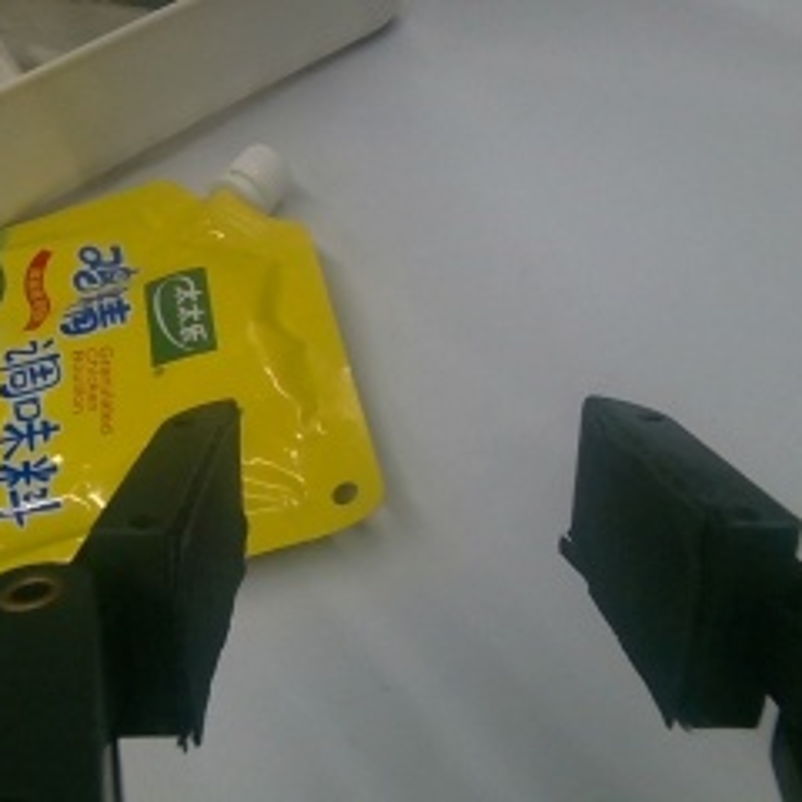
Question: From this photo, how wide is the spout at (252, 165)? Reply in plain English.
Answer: Side to side, the width of the spout at (252, 165) is about 1.9 cm.

